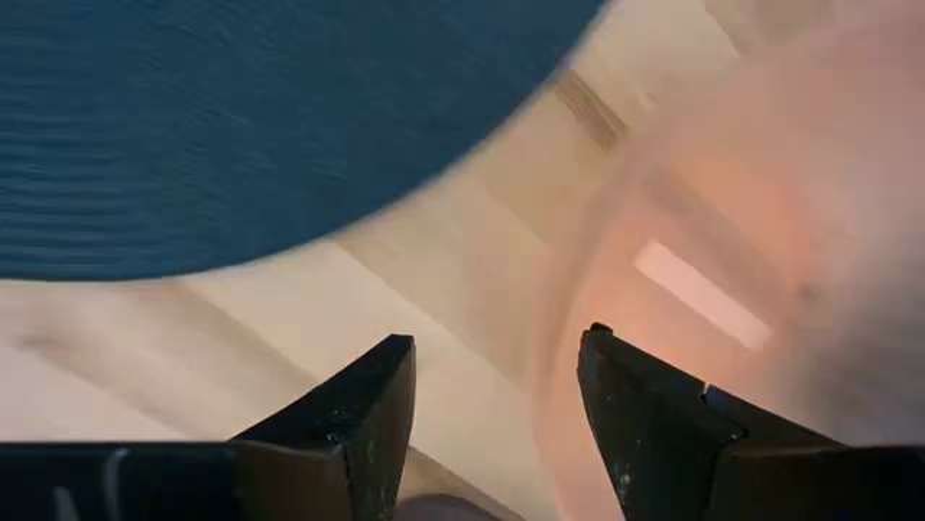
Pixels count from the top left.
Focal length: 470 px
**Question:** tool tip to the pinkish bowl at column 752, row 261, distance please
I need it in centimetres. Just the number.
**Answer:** 12.6

